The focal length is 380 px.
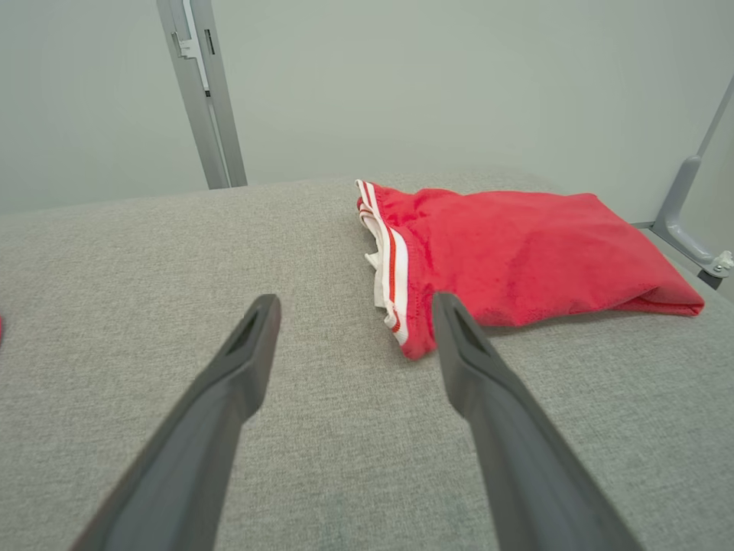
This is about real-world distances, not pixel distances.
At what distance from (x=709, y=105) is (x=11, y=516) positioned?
117.3 centimetres

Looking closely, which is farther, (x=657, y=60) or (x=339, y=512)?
(x=657, y=60)

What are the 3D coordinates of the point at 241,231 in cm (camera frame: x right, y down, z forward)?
(-11.0, -3.8, 32.2)

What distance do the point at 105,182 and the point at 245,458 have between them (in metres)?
0.70

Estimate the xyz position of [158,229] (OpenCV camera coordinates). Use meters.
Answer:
(-0.188, -0.042, 0.327)

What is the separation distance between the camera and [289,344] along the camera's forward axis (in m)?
0.22

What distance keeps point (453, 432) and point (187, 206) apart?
1.077ft

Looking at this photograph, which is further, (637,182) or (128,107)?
(637,182)

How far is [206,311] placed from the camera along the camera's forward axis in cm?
23.9

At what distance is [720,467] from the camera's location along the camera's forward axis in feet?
0.58

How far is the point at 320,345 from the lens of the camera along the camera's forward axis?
220mm

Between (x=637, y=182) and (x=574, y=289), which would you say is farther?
(x=637, y=182)

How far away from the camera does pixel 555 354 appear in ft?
0.73

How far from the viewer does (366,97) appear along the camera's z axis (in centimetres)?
67.1

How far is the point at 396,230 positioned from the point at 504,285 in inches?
3.09

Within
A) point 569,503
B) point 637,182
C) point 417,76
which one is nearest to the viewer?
point 569,503

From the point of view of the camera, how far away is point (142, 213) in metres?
0.36

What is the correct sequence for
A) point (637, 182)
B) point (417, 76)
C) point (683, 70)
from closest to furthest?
point (417, 76) → point (683, 70) → point (637, 182)

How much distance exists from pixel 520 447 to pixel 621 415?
0.17m

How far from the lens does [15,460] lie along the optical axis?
0.16 meters

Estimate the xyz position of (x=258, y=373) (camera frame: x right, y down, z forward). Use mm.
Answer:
(-25, 22, 83)

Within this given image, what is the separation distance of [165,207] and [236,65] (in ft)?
1.17

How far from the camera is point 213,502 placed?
64 millimetres
